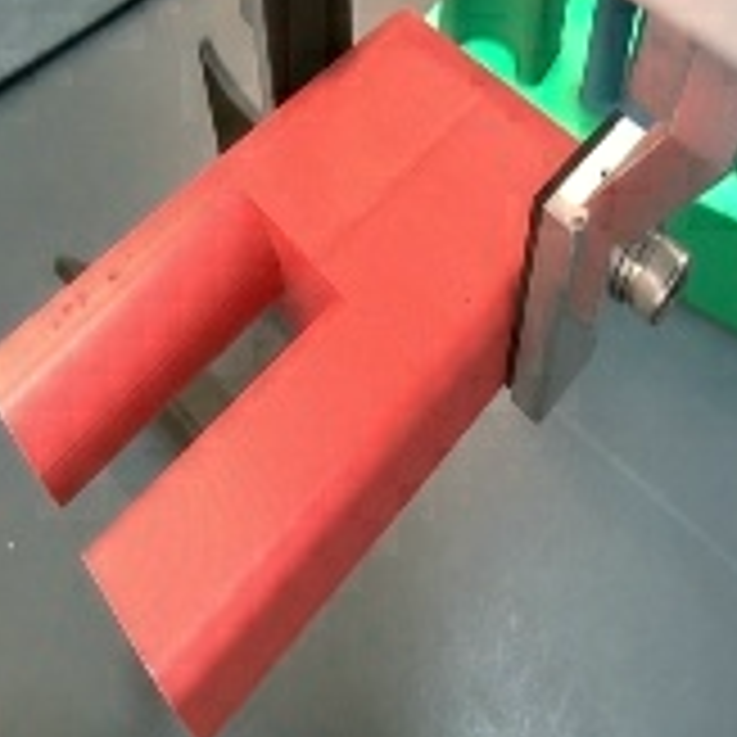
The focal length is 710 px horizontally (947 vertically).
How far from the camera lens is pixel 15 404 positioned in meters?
0.119

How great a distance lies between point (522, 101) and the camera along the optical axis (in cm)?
13.8

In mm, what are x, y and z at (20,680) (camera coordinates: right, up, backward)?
(-139, -94, -283)

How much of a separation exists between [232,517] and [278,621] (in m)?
0.014

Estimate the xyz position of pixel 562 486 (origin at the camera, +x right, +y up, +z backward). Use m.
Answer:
(0.087, -0.039, -0.312)

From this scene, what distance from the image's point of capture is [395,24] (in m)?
0.151

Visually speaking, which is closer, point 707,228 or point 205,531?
point 205,531

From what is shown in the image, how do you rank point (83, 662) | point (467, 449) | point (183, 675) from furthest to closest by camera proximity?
1. point (467, 449)
2. point (83, 662)
3. point (183, 675)

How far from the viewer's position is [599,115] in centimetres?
34.9

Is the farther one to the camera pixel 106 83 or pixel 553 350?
pixel 106 83

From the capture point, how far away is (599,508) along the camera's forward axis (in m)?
0.306

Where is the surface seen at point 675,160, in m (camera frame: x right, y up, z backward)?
(0.043, 0.022, -0.098)

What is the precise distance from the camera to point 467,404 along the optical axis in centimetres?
12.5

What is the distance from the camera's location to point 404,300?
12.0cm

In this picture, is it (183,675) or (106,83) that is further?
(106,83)

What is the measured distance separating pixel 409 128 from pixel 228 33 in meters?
0.388

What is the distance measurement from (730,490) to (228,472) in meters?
0.271

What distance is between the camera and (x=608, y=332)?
0.351 meters

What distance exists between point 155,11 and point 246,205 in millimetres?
424

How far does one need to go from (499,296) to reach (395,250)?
1.9cm

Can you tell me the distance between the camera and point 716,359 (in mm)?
340

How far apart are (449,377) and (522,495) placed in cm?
20.6

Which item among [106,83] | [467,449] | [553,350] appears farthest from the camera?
[106,83]
